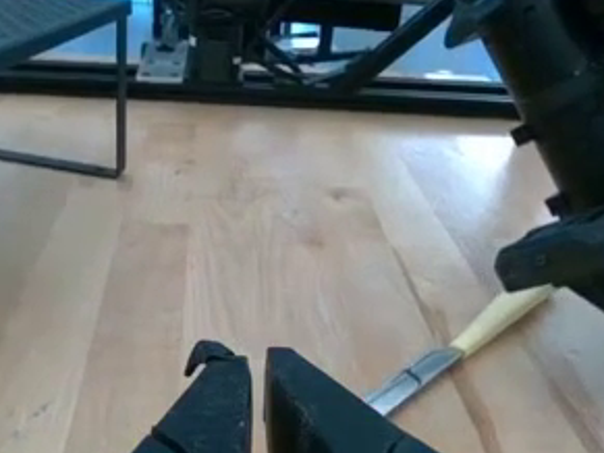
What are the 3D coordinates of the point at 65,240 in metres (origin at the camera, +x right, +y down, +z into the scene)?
(-0.160, 0.009, 0.435)

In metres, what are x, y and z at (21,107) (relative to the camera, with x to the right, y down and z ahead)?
(-0.289, -0.124, 0.661)

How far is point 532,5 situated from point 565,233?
0.387 ft

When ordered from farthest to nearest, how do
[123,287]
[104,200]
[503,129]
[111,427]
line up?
[503,129]
[104,200]
[123,287]
[111,427]

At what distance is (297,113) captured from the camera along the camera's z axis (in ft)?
2.39

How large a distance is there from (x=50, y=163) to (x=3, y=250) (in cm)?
14.6

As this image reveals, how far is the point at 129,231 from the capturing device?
0.46 m

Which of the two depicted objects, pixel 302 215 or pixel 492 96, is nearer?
pixel 302 215

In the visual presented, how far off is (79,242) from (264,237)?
12.7cm

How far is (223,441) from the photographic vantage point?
71 millimetres

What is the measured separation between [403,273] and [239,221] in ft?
0.40

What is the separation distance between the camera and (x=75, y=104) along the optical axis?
68.4 cm

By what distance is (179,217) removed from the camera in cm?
48.4

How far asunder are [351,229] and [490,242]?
9.8 cm

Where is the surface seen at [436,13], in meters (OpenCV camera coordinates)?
(0.134, -0.218, 0.731)

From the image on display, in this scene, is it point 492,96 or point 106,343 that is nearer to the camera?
point 106,343

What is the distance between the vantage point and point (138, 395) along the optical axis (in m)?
0.31

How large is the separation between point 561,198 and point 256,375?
0.18 m

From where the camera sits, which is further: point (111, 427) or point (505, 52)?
point (505, 52)

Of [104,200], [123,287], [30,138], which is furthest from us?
[30,138]

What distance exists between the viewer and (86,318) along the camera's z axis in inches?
14.18

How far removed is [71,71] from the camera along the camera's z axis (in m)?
0.73

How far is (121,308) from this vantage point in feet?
1.22
